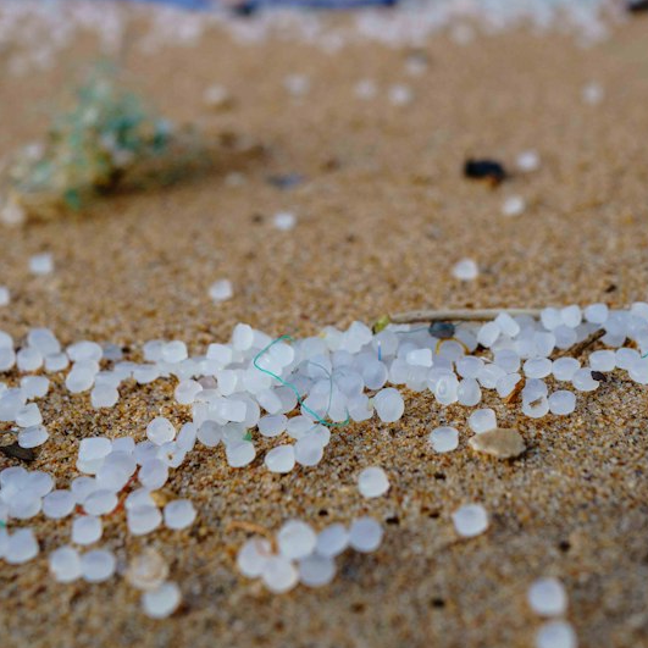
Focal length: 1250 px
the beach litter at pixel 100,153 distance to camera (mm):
183
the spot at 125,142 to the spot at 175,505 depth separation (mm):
55
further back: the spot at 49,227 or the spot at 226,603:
spot at 49,227
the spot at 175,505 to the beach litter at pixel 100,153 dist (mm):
67
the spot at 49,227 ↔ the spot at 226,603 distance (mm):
73
